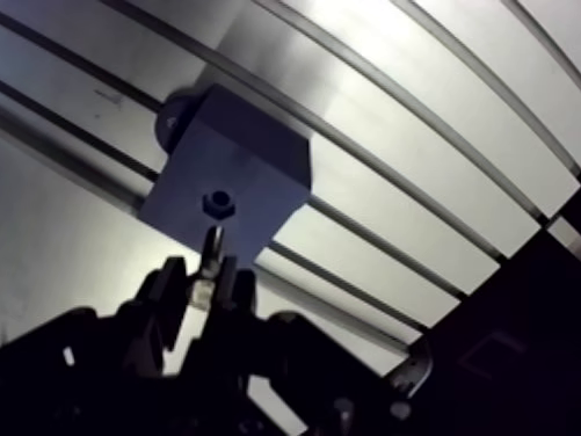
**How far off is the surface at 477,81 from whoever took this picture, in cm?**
27.1 cm

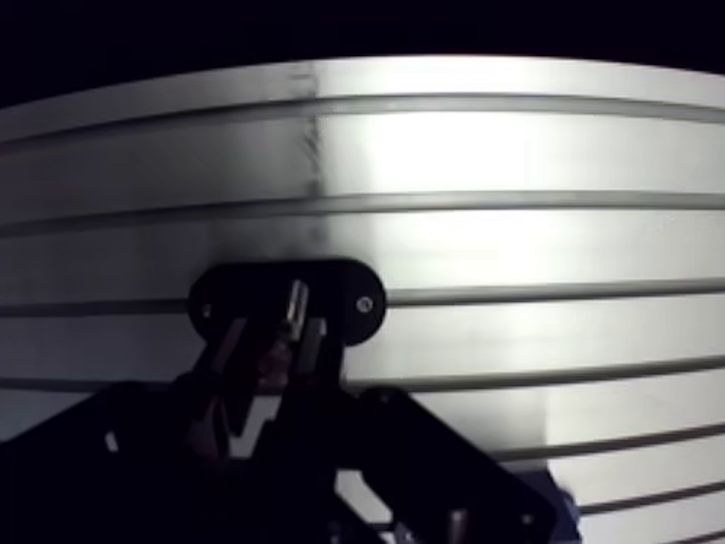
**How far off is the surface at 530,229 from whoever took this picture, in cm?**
27.8 cm

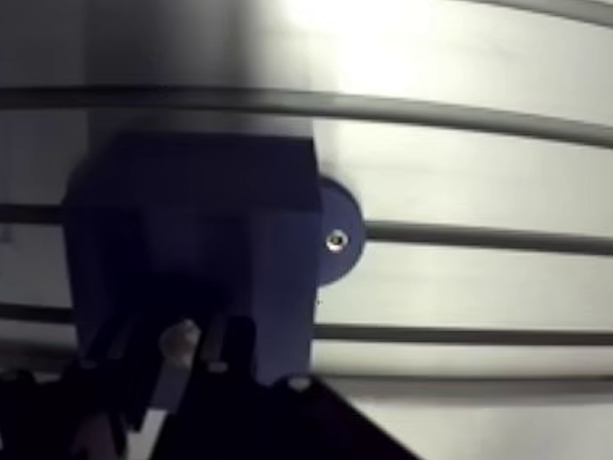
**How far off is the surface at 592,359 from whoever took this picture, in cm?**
28.2 cm

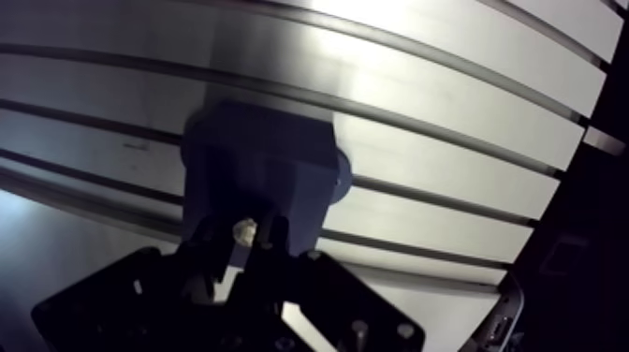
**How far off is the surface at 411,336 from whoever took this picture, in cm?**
9.1 cm

